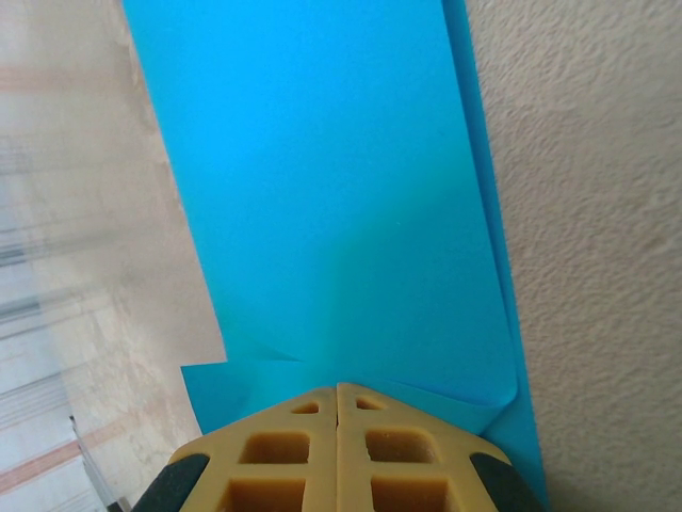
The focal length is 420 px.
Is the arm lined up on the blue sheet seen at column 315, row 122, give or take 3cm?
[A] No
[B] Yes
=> [A]
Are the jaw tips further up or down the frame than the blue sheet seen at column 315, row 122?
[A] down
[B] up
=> [A]
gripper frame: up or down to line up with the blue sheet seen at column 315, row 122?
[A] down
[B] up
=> [B]
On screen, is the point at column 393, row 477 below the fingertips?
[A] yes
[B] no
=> [A]
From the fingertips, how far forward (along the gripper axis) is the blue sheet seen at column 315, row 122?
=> 1.3cm
